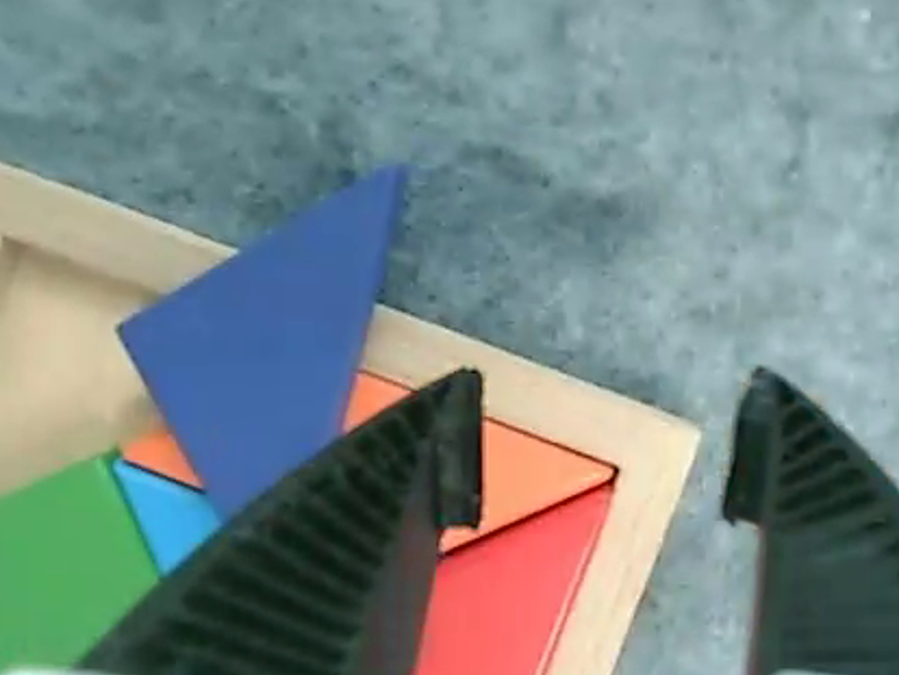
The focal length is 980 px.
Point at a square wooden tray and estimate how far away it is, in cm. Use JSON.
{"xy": [9, 378], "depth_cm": 15.3}
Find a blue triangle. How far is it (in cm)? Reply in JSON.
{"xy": [246, 357], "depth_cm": 14.3}
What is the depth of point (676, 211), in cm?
15.9
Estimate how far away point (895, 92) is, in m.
0.160
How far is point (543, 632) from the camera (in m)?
0.147
